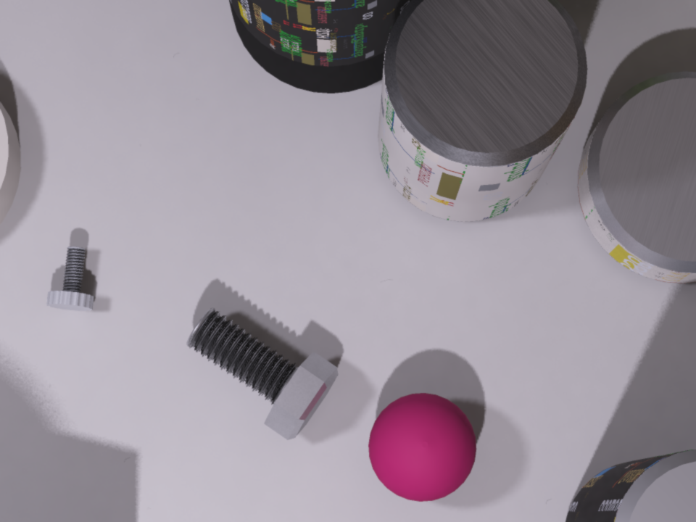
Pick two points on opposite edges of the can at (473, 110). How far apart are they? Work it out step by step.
Real size ≈ 7.7 cm
Endpoints: (380, 110), (577, 110)
Apparent size = 577 − 380 = 197 px
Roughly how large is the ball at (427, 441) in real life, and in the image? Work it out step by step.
Real size ≈ 4.3 cm
Endpoints: (384, 485), (460, 409)
Apparent size = √((460 − 384)² + (485 − 409)²) = 107 px
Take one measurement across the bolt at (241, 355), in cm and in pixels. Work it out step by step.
Real size ≈ 6.1 cm
Endpoints: (196, 324), (317, 407)
Apparent size = √((317 − 196)² + (407 − 324)²) = 147 px
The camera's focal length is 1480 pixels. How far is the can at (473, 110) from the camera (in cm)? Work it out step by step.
Depth = focal length × real size / apparent size = 1480 × 7.7 / 197 = 57.8 cm
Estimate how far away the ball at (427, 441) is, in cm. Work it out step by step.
Depth = focal length × real size / apparent size = 1480 × 4.3 / 107 = 59.5 cm
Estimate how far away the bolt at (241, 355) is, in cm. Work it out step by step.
Depth = focal length × real size / apparent size = 1480 × 6.1 / 147 = 61.4 cm
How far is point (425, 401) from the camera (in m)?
0.589
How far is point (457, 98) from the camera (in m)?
0.532
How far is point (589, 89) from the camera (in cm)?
64.7
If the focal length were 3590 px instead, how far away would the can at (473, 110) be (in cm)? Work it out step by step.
Depth = focal length × real size / apparent size = 3590 × 7.7 / 197 = 140.3 cm
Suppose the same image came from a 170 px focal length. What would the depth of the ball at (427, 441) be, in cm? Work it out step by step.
Depth = focal length × real size / apparent size = 170 × 4.3 / 107 = 6.8 cm
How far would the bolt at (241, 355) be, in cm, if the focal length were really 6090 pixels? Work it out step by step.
Depth = focal length × real size / apparent size = 6090 × 6.1 / 147 = 252.7 cm
